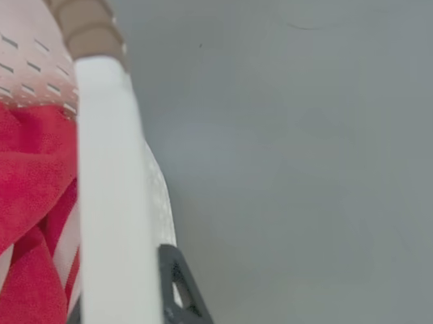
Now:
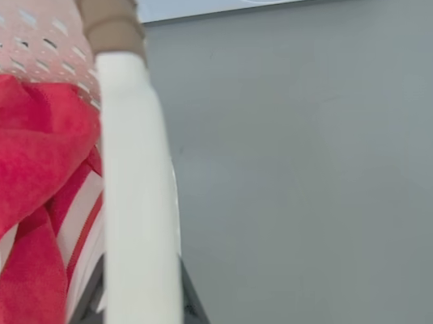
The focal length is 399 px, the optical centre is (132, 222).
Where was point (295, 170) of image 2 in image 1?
[268, 170]
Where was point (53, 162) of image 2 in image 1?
moved
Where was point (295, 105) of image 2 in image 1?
[254, 49]
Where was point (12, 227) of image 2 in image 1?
moved
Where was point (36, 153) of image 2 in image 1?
moved
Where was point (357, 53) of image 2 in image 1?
out of view
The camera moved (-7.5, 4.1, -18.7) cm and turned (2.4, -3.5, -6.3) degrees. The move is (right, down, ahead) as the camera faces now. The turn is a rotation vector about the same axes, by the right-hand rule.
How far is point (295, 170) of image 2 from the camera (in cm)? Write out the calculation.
Match in image 1: (268, 170)
Lens distortion: small
Without the rotation = (268, 170) rotated by (-2.4, 3.5, 6.3) degrees = (299, 203)
Parallax in y = 203 - 170 = 33 px
Pixels from centre = 203 - 222 = -19 px
Depth = (focal length * move down - pixels from centre * move ahead) / parallax = (399 * 4.1 - (-19) * (-18.7)) / 33 = (1635.9 - 355.3) / 33 = 1280.6 / 33 = 38.8 cm
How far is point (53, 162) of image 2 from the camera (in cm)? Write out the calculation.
Match in image 1: it moved, so can't triangulate
Depth by eye ~ 17.0 cm
